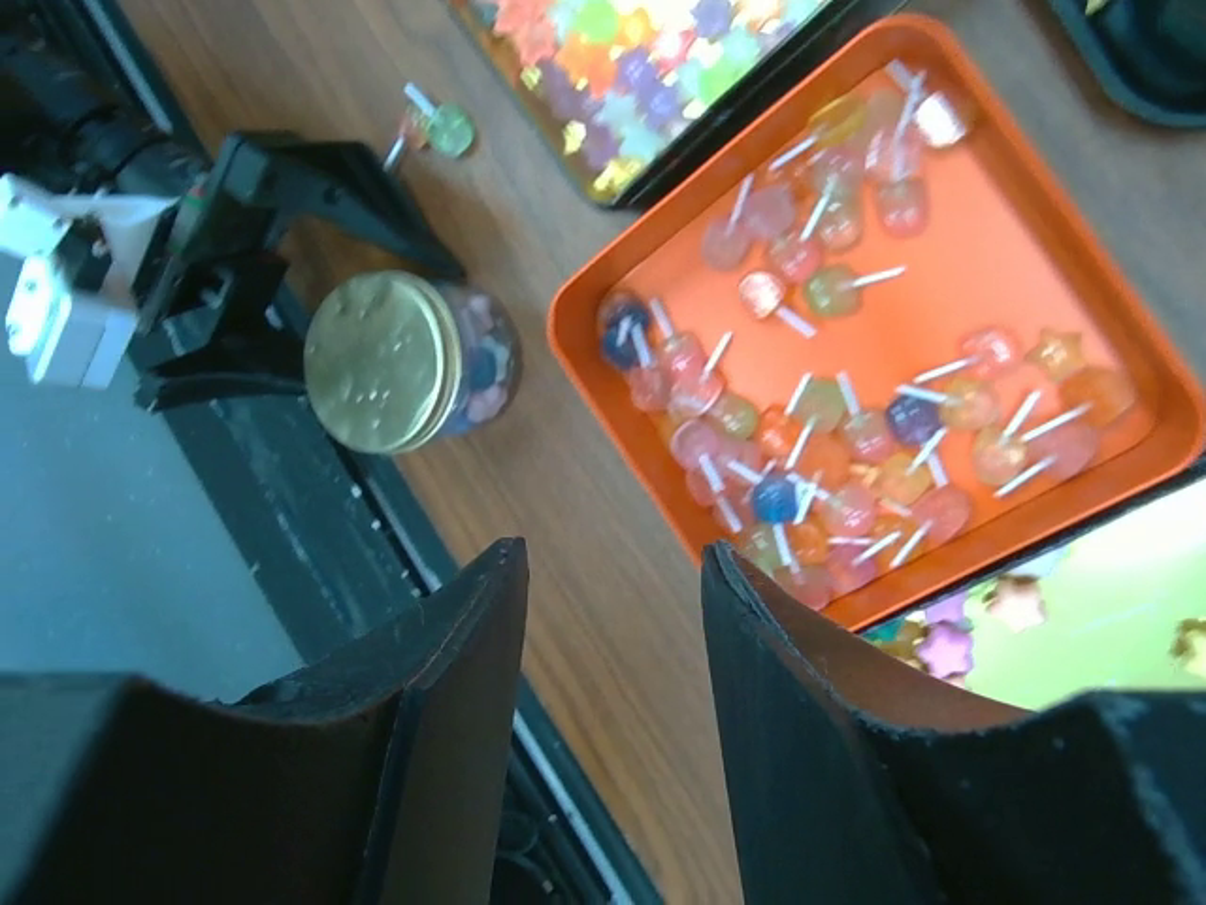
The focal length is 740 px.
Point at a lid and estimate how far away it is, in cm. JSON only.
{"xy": [383, 340], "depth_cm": 33.8}
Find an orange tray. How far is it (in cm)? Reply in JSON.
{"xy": [1007, 253], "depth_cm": 29.4}
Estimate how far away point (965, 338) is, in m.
0.305
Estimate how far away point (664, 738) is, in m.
0.404
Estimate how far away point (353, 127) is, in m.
0.399
